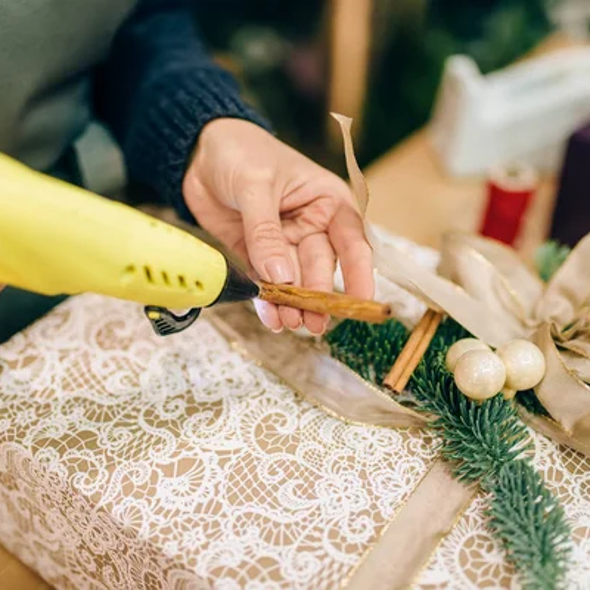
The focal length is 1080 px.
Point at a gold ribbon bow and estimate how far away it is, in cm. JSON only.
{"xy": [556, 313], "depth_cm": 63.3}
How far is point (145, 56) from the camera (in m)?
0.791
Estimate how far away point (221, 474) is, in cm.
57.5
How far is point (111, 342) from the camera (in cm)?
64.5
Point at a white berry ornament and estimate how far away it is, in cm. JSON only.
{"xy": [480, 375], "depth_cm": 57.6}
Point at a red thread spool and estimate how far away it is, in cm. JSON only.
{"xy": [508, 201], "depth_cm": 83.2}
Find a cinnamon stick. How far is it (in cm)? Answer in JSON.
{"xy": [326, 303], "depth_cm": 60.5}
